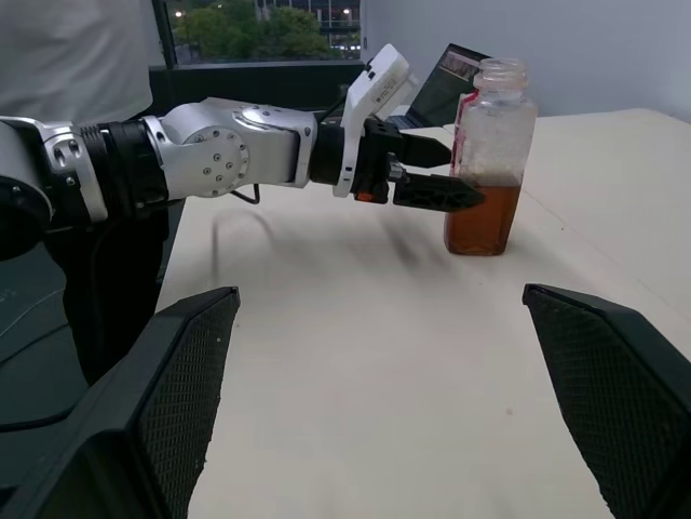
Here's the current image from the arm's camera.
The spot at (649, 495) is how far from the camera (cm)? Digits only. 6.3
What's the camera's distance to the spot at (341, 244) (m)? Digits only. 0.409
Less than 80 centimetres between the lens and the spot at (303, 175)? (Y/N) Y
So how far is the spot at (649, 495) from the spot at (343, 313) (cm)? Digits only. 26.9
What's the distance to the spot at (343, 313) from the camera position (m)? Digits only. 0.328
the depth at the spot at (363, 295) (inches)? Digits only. 13.6
